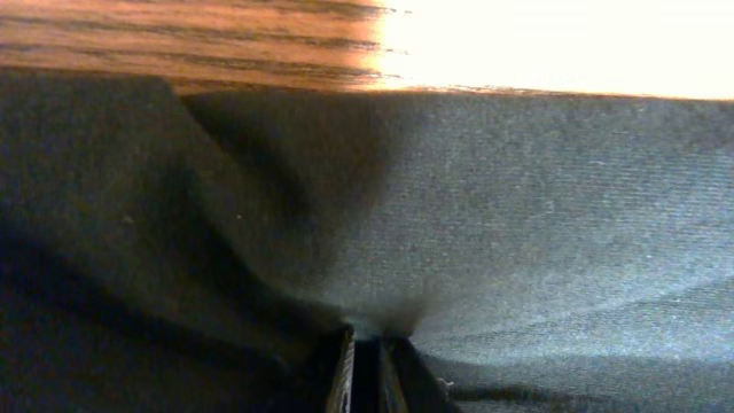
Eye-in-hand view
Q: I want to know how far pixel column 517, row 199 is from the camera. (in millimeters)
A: 84 mm.
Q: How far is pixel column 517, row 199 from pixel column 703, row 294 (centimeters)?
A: 6.9 cm.
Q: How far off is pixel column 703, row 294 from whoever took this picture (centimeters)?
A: 10.4 cm.
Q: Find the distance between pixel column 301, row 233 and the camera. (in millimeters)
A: 82 mm.
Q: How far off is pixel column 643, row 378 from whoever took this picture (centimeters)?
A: 12.3 cm.
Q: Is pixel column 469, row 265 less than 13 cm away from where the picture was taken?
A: Yes.
